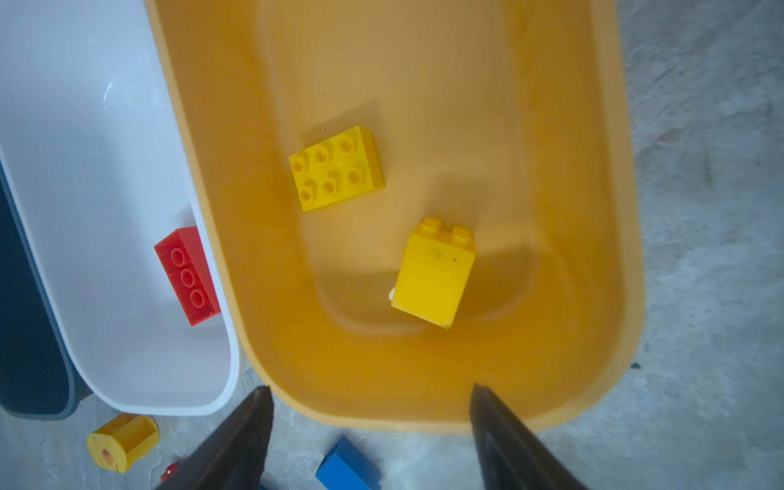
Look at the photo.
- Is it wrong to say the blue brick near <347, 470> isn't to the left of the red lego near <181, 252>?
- No.
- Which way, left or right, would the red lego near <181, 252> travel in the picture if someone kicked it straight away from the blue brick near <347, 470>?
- Left.
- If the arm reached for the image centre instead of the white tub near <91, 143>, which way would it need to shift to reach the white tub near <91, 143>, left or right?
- Left.
